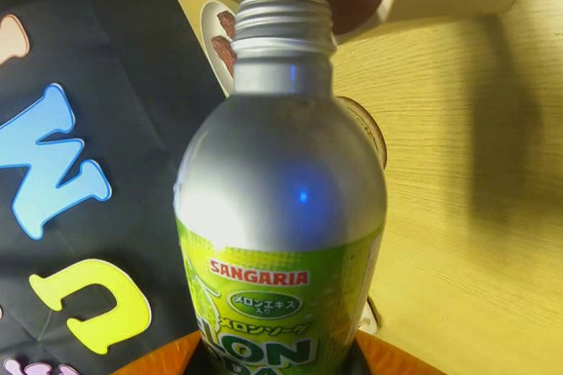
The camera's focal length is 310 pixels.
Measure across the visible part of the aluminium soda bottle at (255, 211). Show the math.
Physical span ≈ 5.7 cm
Edges: (176, 224), (385, 190)
Apparent span = √((385 − 176)² + (224 − 190)²) = 212 px
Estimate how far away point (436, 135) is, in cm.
19.5
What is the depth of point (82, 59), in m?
0.58
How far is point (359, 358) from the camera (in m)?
0.11
